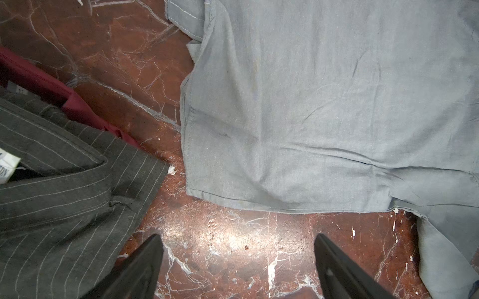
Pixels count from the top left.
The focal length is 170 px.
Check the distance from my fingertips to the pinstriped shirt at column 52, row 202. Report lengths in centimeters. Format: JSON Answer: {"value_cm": 15.6}
